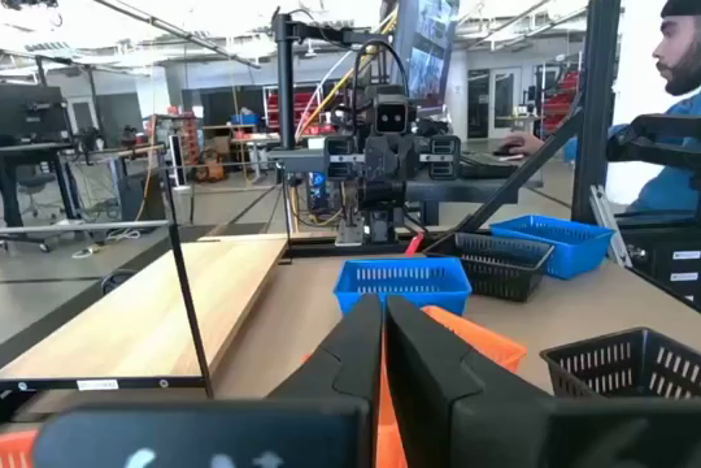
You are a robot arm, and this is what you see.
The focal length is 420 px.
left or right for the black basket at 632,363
My answer: right.
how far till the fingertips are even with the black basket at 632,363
The black basket at 632,363 is 211 mm ahead.
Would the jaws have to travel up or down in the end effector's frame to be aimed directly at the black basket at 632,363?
The gripper should go down.
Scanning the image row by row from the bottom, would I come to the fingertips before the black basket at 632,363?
No.
